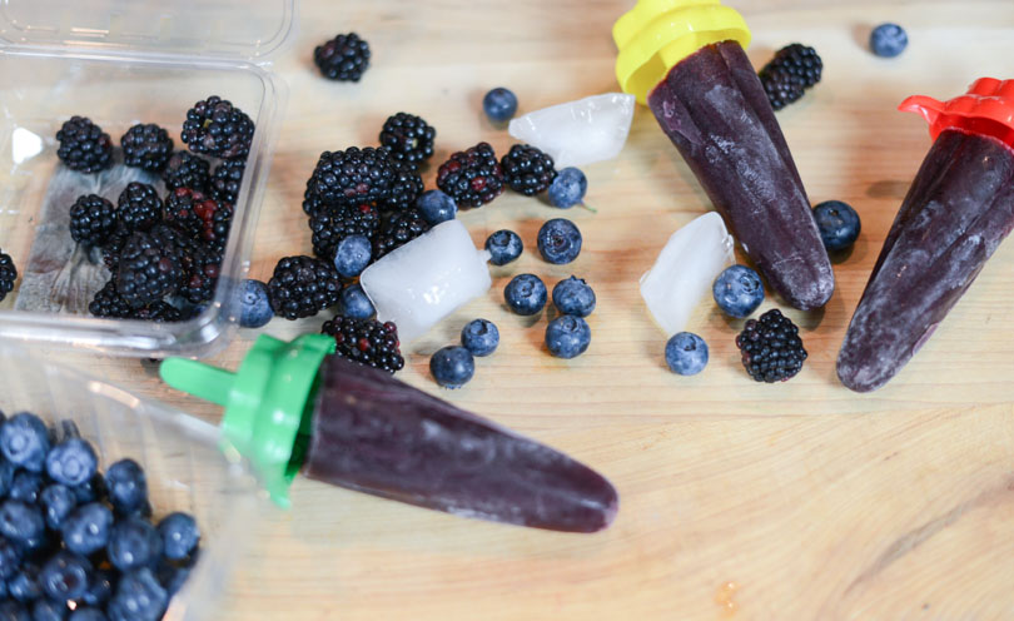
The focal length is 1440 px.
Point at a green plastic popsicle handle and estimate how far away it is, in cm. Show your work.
Pixel: (262, 402)
Endpoints: (243, 359), (288, 505)
Size in pixels = √((288 - 243)² + (505 - 359)²) = 153 px
Actual size ≈ 4.6 cm
Depth = focal length × actual size / size in pixels = 1440 × 4.6 / 153 = 43.3 cm
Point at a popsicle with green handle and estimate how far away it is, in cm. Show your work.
Pixel: (389, 440)
Endpoints: (164, 368), (615, 511)
Size in pixels = √((615 - 164)² + (511 - 368)²) = 473 px
Actual size ≈ 14.9 cm
Depth = focal length × actual size / size in pixels = 1440 × 14.9 / 473 = 45.4 cm
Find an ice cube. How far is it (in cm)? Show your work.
Pixel: (427, 279)
Endpoints: (377, 309), (486, 251)
Size in pixels = √((486 - 377)² + (309 - 251)²) = 123 px
Actual size ≈ 4.4 cm
Depth = focal length × actual size / size in pixels = 1440 × 4.4 / 123 = 51.5 cm
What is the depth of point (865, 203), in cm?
54.6
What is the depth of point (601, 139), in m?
0.550
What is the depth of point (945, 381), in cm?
50.6
